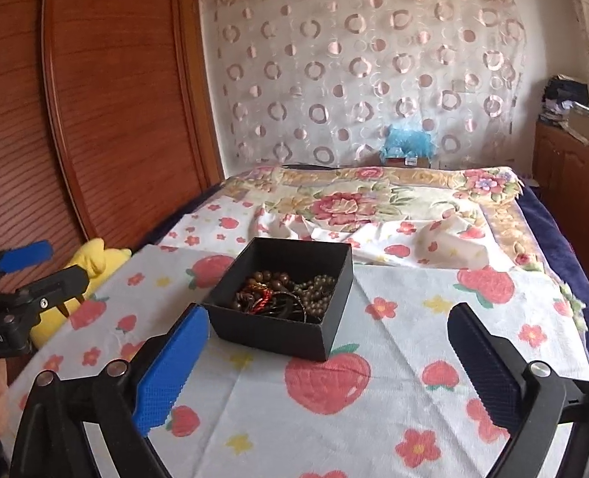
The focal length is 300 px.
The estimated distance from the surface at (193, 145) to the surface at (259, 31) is 116 cm.
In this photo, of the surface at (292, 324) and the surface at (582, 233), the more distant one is the surface at (582, 233).
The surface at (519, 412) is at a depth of 5 cm.
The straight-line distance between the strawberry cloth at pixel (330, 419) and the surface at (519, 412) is 20 cm.
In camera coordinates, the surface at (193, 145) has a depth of 133 cm.
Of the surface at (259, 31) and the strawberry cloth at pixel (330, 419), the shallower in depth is the strawberry cloth at pixel (330, 419).
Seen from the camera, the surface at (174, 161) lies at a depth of 123 cm.
